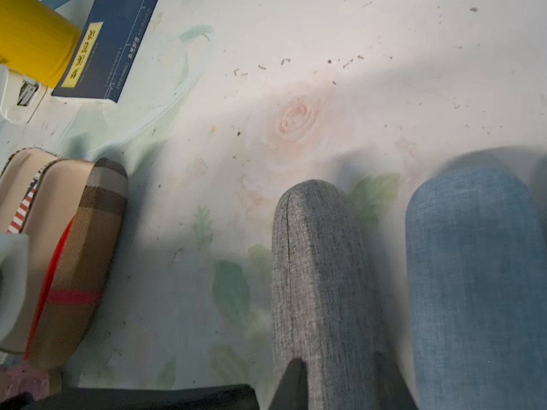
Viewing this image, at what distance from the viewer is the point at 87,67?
1.541 feet

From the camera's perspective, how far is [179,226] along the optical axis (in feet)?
1.022

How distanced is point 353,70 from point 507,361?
0.198 metres

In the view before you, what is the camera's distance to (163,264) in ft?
1.024

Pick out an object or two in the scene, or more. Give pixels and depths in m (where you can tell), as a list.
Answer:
- floral table (374, 26): 0.242 m
- navy book (115, 30): 0.459 m
- yellow pencil cup (7, 26): 0.447 m
- shut grey glasses case (321, 272)

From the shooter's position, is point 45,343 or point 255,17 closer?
point 45,343

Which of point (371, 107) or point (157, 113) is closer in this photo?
point (371, 107)

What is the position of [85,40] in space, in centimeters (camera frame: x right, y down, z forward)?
(-24.7, -21.0, 49.3)

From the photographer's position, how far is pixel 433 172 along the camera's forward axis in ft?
0.627

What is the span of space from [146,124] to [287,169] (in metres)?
0.196

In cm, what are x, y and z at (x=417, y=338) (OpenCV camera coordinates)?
(6.6, 5.6, 14.8)

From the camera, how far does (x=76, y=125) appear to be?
0.471 meters

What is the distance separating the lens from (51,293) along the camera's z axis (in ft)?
0.953

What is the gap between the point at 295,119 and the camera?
0.265 m

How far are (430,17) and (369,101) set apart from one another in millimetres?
71

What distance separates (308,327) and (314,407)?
1.12 inches

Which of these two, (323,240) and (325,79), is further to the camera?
(325,79)

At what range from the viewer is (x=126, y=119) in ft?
1.332
